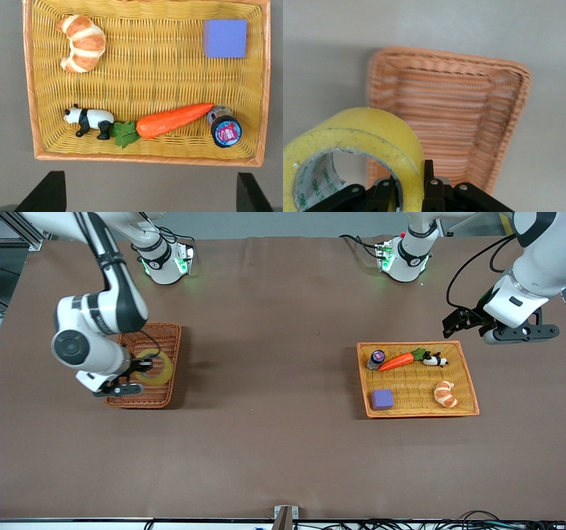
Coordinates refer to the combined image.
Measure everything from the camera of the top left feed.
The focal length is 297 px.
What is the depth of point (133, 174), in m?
0.576
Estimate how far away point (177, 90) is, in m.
0.545
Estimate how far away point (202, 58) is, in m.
0.537
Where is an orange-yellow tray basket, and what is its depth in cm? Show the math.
Pixel: (143, 37)
Edges: (26, 74), (269, 81)
Apparent span = √((269 - 26)² + (81 - 74)²) = 243 px
Real span ≈ 39.5 cm
Distance = focal length × real span / apparent span = 297 × 39.5 / 243 = 48.3 cm
